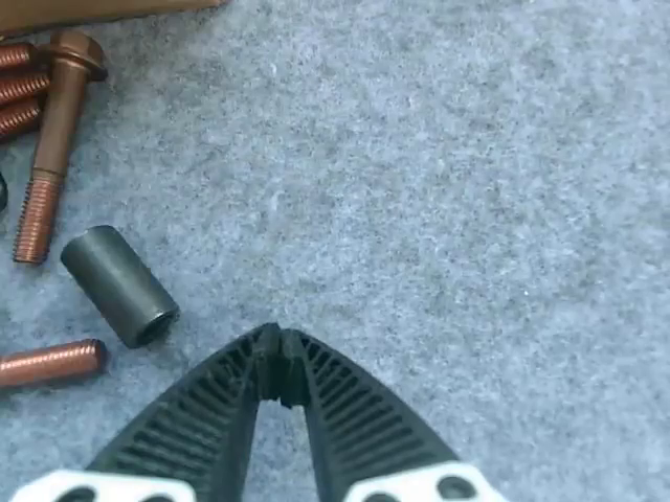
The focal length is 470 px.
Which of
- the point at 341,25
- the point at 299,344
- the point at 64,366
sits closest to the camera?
the point at 299,344

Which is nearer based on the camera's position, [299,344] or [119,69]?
[299,344]

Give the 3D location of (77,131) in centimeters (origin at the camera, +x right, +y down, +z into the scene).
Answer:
(-8.1, -3.7, 15.5)

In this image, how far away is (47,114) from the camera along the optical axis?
0.15 m

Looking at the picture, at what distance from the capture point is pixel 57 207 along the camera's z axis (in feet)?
0.49

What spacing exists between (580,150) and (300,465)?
12.4 cm

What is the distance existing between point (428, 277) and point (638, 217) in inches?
2.48

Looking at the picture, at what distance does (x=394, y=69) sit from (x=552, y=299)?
0.09 m

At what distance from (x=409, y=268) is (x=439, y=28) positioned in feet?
0.26

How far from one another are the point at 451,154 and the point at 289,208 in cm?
5.3

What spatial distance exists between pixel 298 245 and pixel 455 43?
0.08 m

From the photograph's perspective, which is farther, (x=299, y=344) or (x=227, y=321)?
(x=227, y=321)

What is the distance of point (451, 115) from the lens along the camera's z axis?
0.487ft

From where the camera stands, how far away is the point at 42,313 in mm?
145

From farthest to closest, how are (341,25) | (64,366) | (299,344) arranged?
(341,25) → (64,366) → (299,344)

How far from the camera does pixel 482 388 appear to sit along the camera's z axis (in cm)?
13.4

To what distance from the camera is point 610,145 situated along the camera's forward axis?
0.470 ft

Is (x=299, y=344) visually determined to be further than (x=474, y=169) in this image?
No

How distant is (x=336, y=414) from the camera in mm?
92

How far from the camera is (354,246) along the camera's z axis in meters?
0.14

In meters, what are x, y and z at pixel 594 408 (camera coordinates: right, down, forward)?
(0.073, 0.045, 0.131)

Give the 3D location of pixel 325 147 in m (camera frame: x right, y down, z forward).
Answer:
(-0.001, -0.030, 0.149)

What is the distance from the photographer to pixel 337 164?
5.82 inches
